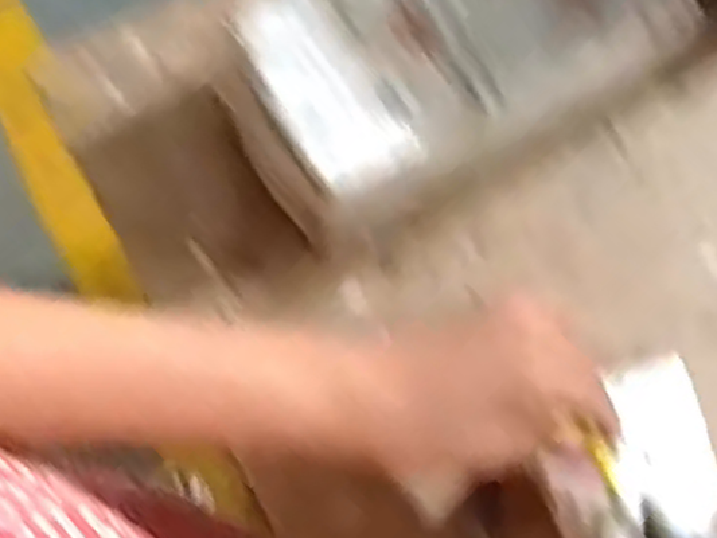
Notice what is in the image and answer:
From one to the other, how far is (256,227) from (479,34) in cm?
15.9

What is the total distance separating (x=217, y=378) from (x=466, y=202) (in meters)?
0.26

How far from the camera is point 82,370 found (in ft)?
1.19

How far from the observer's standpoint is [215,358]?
1.243 feet

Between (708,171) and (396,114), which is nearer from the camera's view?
(396,114)

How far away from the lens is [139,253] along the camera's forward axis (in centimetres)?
57.7

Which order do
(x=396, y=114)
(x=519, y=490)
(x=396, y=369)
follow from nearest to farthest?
1. (x=396, y=369)
2. (x=396, y=114)
3. (x=519, y=490)

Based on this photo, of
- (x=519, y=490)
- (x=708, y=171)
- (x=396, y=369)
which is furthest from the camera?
(x=708, y=171)

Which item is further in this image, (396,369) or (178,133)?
(178,133)

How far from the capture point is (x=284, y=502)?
1.810ft

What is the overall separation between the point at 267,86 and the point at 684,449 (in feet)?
0.93

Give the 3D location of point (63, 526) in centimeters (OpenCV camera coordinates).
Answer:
(-7.6, 6.6, 25.7)

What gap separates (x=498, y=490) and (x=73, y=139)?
315mm

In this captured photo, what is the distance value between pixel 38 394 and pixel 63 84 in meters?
0.28

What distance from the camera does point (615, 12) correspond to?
1.727ft

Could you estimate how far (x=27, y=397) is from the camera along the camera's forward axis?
361mm

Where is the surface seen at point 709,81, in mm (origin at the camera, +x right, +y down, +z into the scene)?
(213, -114, 637)

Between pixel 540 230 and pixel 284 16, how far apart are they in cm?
19.6

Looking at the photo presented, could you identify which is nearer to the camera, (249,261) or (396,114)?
(396,114)

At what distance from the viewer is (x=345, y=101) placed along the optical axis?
0.50 m

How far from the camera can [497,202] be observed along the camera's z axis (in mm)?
595

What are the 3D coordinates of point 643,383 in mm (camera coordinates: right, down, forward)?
(153, 62, 556)

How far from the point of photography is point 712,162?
624 mm
